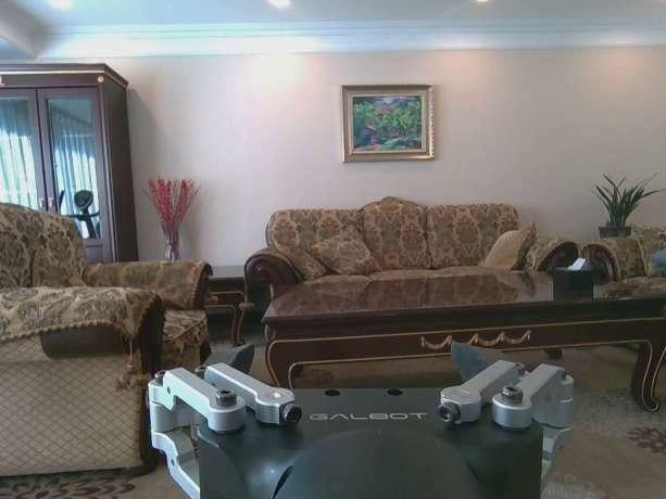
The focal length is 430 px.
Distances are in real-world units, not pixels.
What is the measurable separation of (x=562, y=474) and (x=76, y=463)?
158.4cm

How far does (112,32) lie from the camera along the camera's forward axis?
347.4cm

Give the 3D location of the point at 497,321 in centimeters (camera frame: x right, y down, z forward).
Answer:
(65.1, 28.8, 169.3)

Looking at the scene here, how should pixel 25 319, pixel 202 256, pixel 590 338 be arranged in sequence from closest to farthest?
1. pixel 25 319
2. pixel 590 338
3. pixel 202 256

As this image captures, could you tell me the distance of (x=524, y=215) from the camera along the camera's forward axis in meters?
3.80

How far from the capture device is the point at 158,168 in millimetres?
3581

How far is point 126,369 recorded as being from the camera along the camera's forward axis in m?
1.31

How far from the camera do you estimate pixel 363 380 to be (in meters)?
2.26

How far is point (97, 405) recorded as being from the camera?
1400mm

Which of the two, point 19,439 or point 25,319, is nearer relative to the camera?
point 25,319

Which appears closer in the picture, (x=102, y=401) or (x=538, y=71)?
(x=102, y=401)

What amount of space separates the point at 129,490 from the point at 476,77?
377.8 cm

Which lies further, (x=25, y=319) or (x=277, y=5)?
(x=277, y=5)

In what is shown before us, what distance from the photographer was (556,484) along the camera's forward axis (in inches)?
48.17

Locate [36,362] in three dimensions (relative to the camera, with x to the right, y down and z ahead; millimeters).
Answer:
(-951, 364, 1352)

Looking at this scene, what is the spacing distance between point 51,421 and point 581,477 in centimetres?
174.4

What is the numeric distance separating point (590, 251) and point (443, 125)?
1.62 m

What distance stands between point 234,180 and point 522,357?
2.56 m

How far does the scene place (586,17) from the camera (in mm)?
3664

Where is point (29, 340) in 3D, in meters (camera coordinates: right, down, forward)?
(-0.896, 0.268, 1.248)

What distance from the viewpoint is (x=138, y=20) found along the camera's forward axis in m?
3.38

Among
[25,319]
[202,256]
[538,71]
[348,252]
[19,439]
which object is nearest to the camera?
[25,319]

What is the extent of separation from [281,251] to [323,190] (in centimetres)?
93.8
